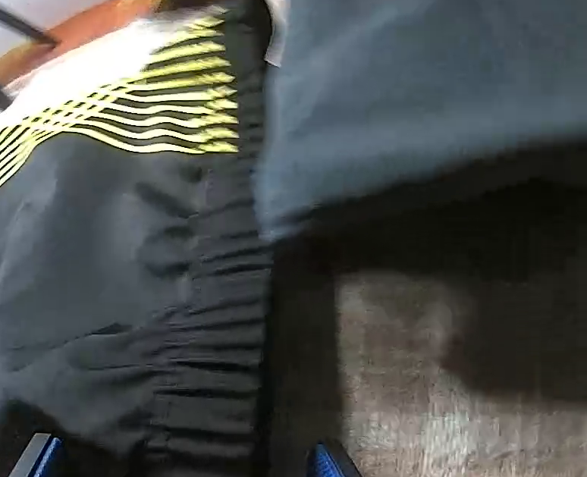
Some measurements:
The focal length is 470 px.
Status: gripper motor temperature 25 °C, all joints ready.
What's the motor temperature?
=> 25 °C
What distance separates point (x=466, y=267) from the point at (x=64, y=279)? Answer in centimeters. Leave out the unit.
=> 14.0
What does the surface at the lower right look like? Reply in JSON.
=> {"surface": "brownish-grey, with a woven or wood-like texture"}
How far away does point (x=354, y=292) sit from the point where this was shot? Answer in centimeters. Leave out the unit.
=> 14.1
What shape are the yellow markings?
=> Thin, wavy lines
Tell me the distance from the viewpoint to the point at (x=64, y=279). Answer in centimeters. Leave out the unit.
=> 16.0
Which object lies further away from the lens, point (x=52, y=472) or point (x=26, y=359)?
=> point (x=26, y=359)
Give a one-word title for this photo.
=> Fabric
